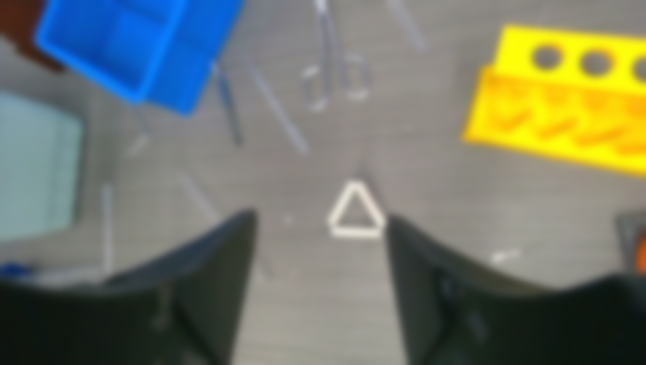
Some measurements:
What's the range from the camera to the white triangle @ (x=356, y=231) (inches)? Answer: 14.4 inches.
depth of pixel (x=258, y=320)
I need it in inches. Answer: 15.9 inches.
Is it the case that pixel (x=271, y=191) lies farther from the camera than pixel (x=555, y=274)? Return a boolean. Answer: True
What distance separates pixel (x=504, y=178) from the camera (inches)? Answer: 13.1 inches.
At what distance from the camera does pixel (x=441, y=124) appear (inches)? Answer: 13.9 inches.
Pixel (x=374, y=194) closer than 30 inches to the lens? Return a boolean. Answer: True
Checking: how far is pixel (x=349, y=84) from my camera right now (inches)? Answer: 15.1 inches.
